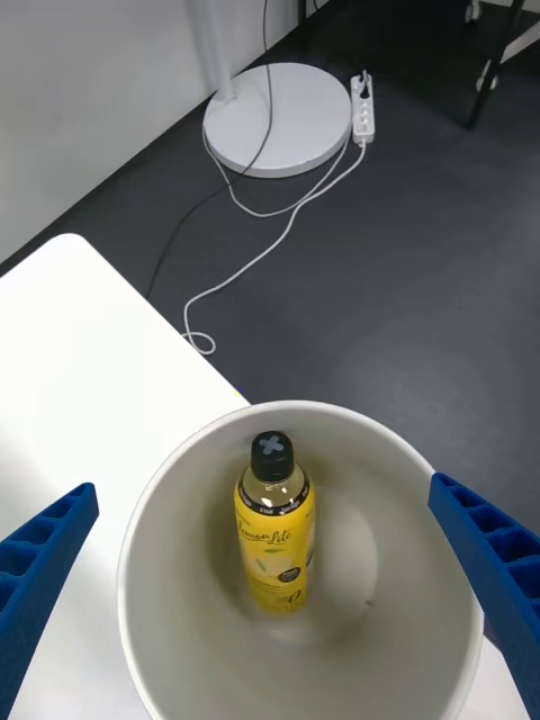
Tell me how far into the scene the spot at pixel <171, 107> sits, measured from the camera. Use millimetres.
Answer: 1716 mm
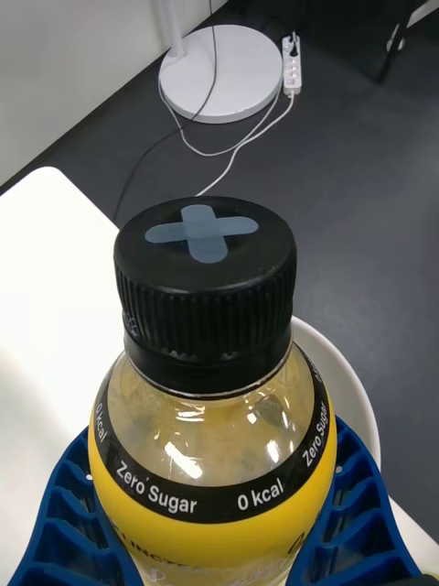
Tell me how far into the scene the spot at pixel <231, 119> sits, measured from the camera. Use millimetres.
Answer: 1568 mm
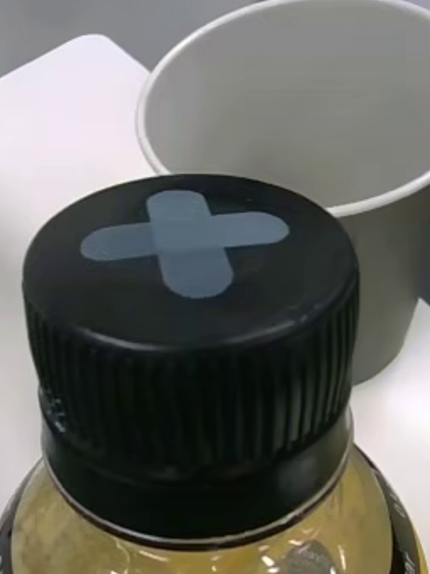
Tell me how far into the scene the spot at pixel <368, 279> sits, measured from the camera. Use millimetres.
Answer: 405 mm
